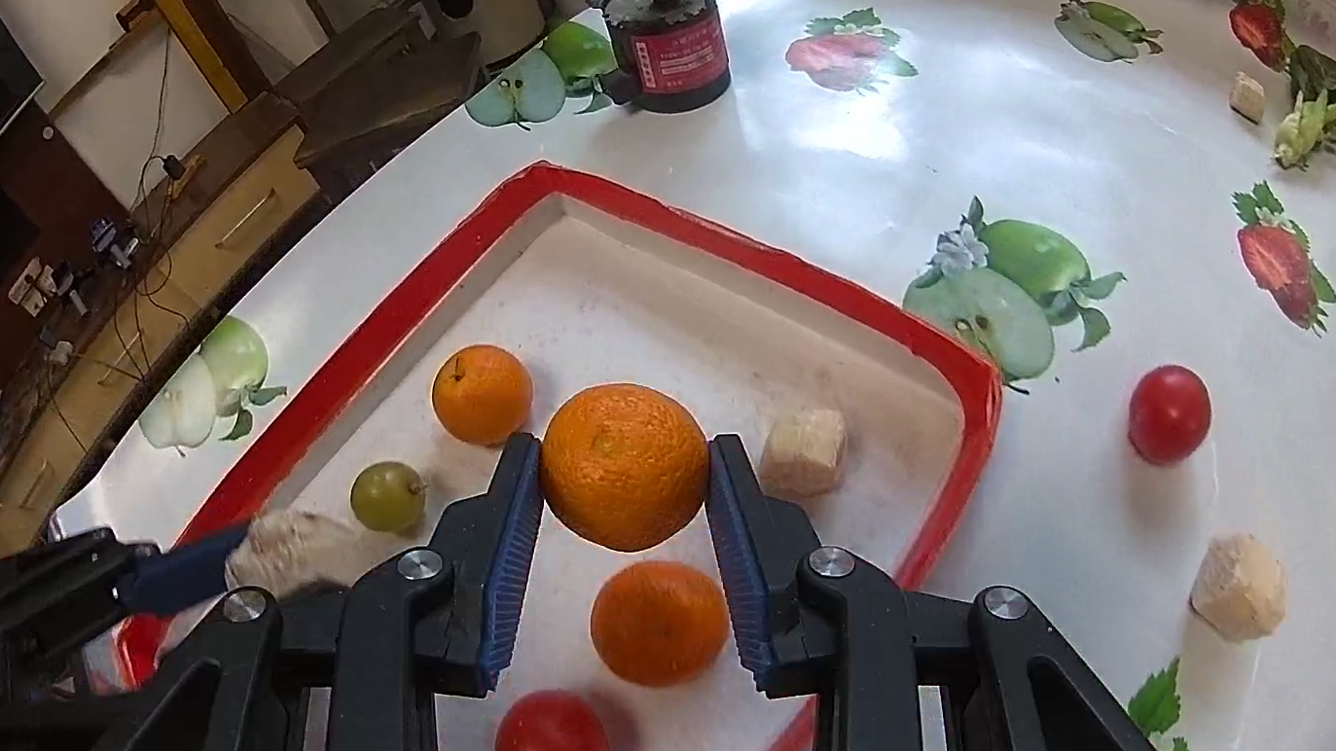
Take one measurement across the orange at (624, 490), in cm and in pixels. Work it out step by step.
Physical span ≈ 3.5 cm
Edge pixels: (624, 383), (624, 551)
Apparent span = 551 − 383 = 168 px
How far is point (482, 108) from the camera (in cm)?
31.8
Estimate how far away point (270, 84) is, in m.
1.633
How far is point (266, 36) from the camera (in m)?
1.585
